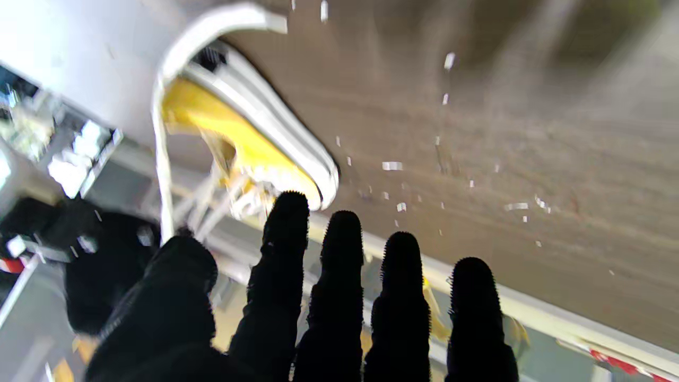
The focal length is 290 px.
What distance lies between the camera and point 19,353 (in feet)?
2.841

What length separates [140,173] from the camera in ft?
3.253
